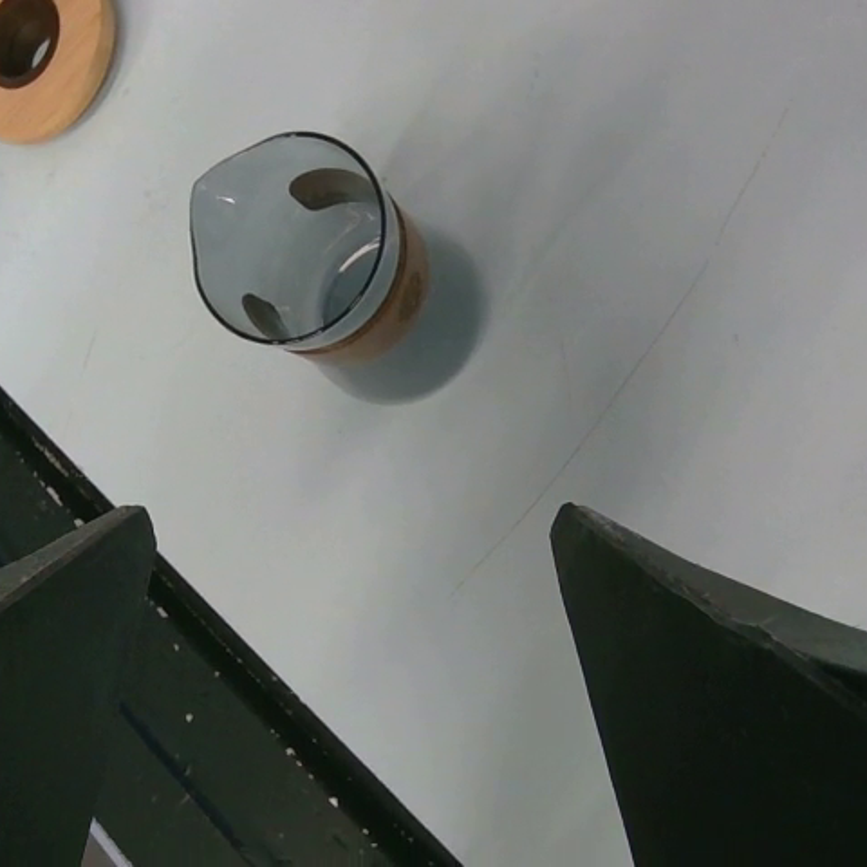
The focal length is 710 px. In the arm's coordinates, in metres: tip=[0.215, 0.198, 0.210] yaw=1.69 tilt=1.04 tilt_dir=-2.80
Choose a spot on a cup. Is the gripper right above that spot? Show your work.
Cup: at (309, 261)
Spot straight below the gripper: (504, 516)
Offset right in the image ≈ -0.068 m
Offset up in the image ≈ 0.109 m
Image right, in the arm's axes = (cos(yaw), sin(yaw)) = (cos(1.69), sin(1.69)) = (-0.119, 0.993)
Image up, in the arm's axes = (-sin(yaw), cos(yaw)) = (-0.993, -0.119)
Move = offset right × image right + offset up × image up = -0.068 × (-0.119, 0.993) + 0.109 × (-0.993, -0.119) = (-0.100, -0.080) m
New position = tip + move = (0.215, 0.198) + (-0.100, -0.080) = (0.115, 0.118) m
Length of the move = √((-0.100)² + (-0.080)²) = 0.128 m
Lined up (within 0.02 m)? 0.128 ≥ 0.02, so no
